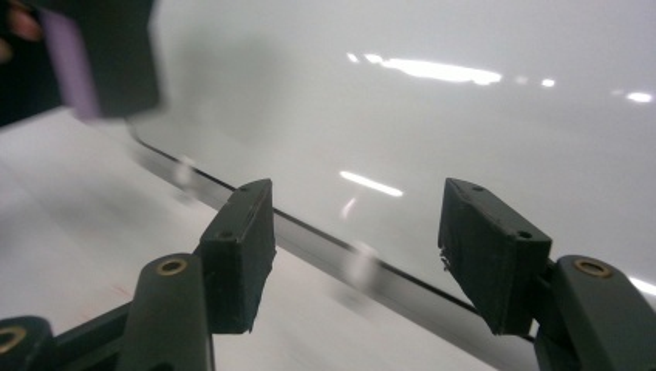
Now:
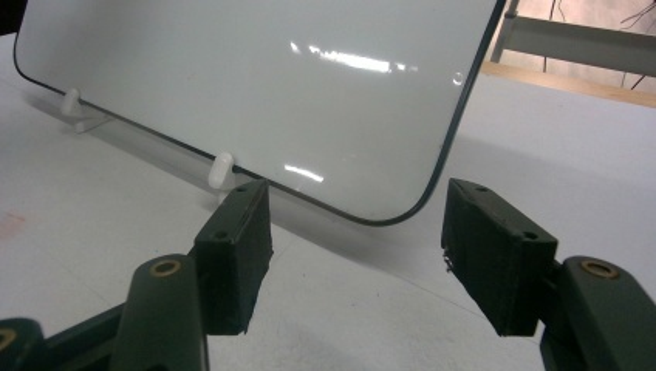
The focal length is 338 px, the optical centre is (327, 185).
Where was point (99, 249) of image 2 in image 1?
[235, 354]
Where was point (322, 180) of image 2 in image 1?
hidden
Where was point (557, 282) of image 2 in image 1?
on the gripper
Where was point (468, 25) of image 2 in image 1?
out of view
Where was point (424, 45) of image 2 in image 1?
[648, 132]
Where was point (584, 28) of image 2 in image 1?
out of view
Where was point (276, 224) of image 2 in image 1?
[424, 327]
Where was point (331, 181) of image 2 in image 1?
hidden
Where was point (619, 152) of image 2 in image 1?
out of view
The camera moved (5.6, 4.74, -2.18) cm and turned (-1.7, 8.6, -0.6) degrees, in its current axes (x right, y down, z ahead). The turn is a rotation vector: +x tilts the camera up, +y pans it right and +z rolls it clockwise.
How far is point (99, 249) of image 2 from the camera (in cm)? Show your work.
In image 1: (235, 354)
Lens distortion: small
With the camera's turn undone = (235, 354) rotated by (1.7, -8.6, 0.6) degrees = (178, 349)
Parallax in y = 349 - 249 = 100 px
Pixels from centre = 349 - 185 = 164 px
Depth = (focal length · move down - pixels from centre · move ahead) / parallax = (338 · 4.74 - 164 · (-2.18)) / 100 = (1602.12 - (-357.52)) / 100 = 1959.64 / 100 = 19.6 cm
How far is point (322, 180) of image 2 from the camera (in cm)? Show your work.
In image 1: hidden, so can't triangulate
Estimated depth ≈ 18.6 cm
